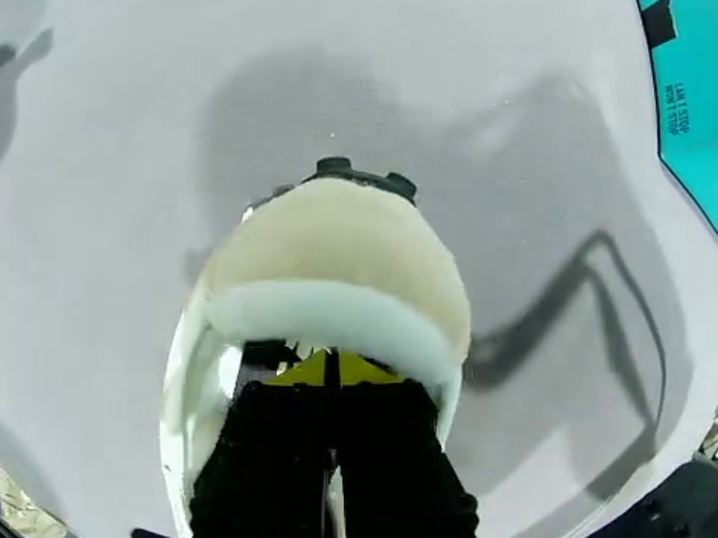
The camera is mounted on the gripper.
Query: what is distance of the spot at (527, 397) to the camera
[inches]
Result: 7.1
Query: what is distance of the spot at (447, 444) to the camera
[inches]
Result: 7.0
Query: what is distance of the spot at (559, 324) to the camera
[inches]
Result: 6.9
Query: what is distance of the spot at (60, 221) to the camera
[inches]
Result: 5.4
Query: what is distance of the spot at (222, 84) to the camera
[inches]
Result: 5.4
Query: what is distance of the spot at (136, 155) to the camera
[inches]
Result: 5.4
